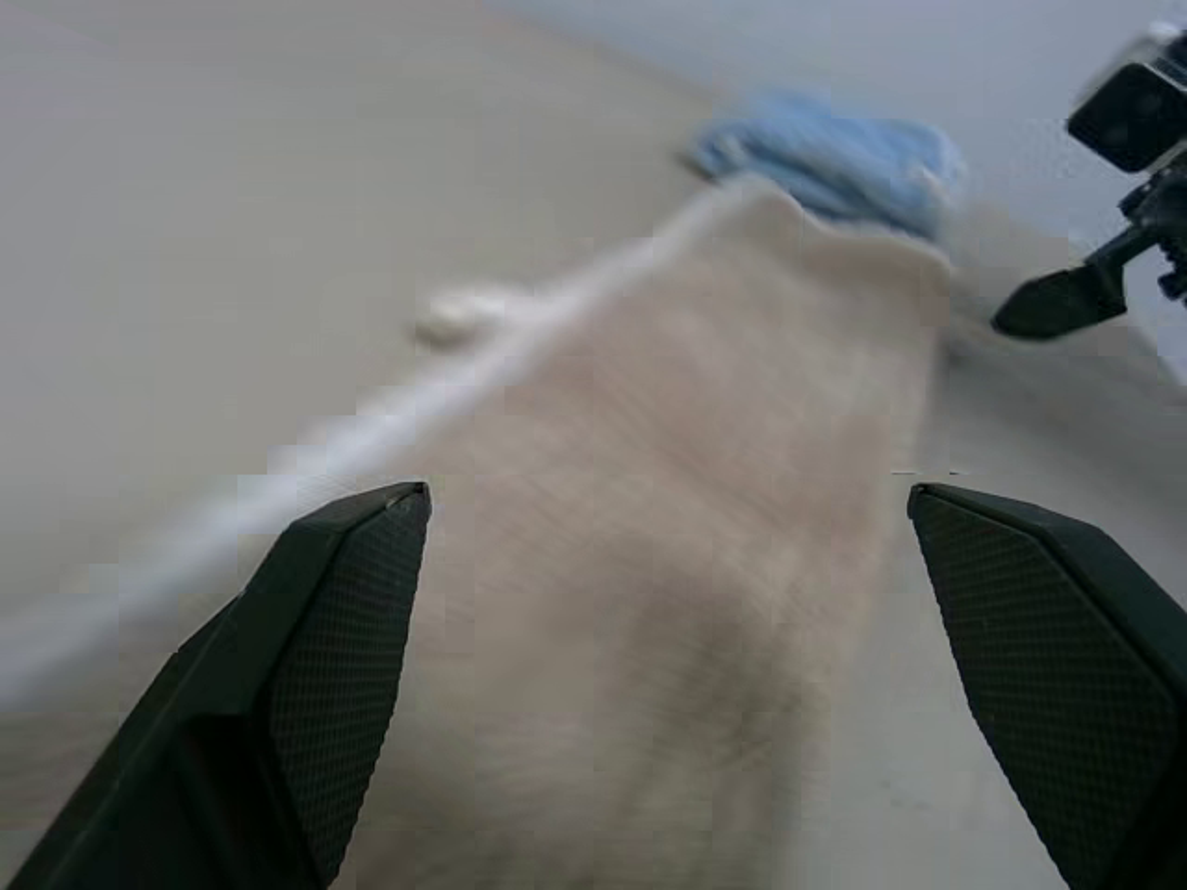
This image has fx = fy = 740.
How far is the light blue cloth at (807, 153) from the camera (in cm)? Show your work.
Actual span ≈ 15.6 cm
Endpoints: (706, 128), (959, 193)
Apparent span = sqrt((959 - 706)^2 + (193 - 128)^2) = 261 px
Depth = focal length * actual span / apparent span = 740 * 15.6 / 261 = 44.2 cm
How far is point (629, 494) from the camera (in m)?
0.172
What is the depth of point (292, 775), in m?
0.062
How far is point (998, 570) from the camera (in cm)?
8.2
